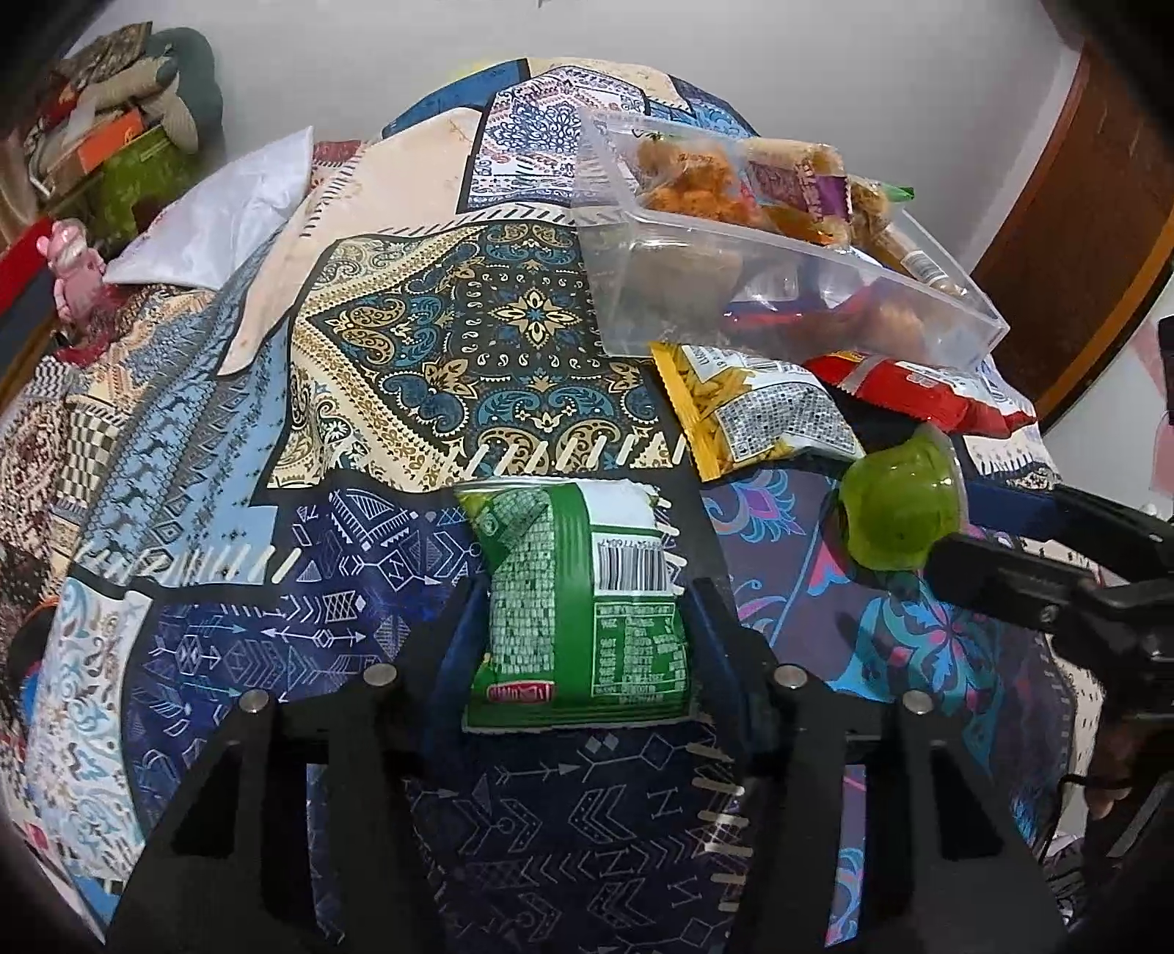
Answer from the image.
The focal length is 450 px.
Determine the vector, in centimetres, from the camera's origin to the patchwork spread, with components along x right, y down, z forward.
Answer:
(-4.9, -5.4, 17.7)
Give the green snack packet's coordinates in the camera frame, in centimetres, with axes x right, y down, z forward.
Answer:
(-0.2, 2.9, 9.9)
